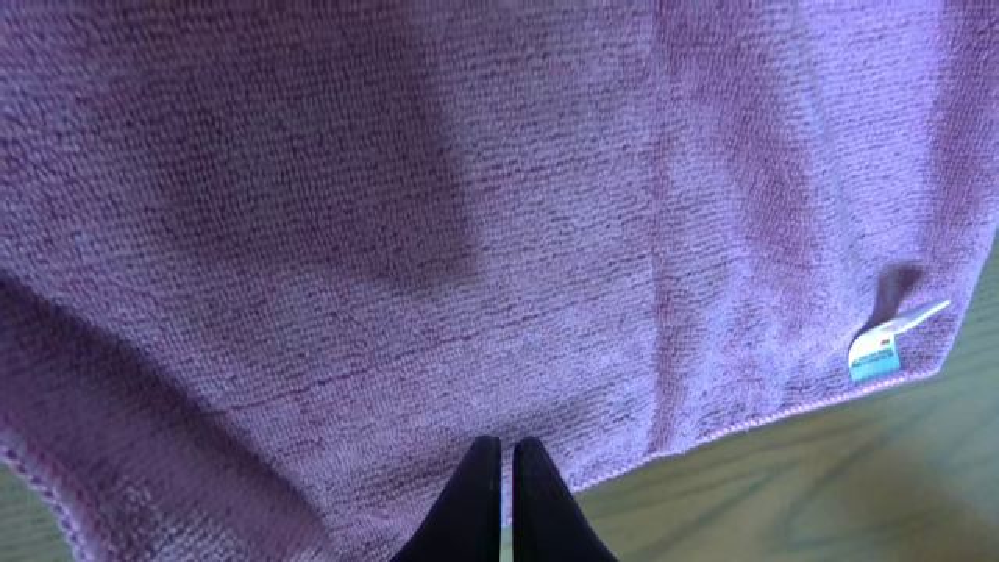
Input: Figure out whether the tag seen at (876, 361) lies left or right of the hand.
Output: Right.
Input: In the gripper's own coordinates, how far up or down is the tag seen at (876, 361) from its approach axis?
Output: 3.6 cm down.
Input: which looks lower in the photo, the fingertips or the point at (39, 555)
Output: The point at (39, 555).
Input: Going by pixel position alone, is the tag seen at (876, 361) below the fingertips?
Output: No.
